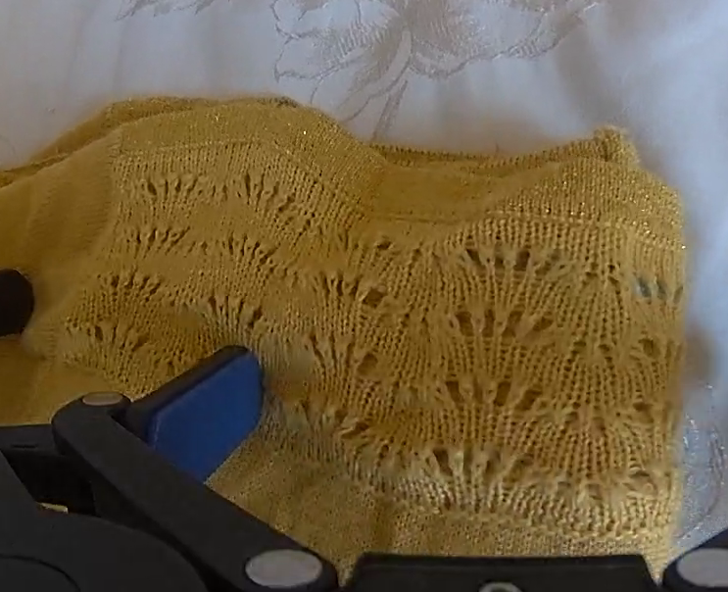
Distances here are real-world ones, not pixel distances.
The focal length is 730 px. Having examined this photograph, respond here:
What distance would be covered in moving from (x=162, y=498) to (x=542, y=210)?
0.09m

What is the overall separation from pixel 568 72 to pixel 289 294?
0.08m

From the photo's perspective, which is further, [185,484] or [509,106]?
[509,106]

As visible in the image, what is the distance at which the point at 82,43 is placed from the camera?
0.22 meters

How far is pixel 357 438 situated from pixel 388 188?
56mm

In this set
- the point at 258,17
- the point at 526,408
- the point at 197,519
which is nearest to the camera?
the point at 197,519

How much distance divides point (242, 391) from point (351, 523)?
0.03 metres

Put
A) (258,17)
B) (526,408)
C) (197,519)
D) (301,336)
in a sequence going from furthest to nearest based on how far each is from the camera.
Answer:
(258,17) > (301,336) > (526,408) > (197,519)

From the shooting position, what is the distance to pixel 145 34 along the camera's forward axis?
20.9 centimetres

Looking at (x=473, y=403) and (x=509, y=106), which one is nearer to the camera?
(x=473, y=403)

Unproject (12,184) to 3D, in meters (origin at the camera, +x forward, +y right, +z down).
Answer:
(0.194, -0.104, -0.028)

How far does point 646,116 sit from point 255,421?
4.21 inches

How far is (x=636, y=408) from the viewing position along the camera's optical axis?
0.12 m

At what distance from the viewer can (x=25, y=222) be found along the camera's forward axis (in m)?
0.19

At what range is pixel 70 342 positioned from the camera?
16.7cm

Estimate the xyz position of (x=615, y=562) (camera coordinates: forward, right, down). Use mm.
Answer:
(60, 21, 25)

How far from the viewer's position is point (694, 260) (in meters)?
0.14

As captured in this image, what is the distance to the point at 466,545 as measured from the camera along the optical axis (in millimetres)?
123

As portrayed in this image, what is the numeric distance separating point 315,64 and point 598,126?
7.6 cm

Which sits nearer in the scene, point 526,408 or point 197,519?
point 197,519

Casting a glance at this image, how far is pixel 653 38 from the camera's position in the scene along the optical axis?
0.506 feet

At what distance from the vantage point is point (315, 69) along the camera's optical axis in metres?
0.18

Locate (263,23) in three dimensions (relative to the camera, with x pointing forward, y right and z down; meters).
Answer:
(0.193, -0.030, -0.075)
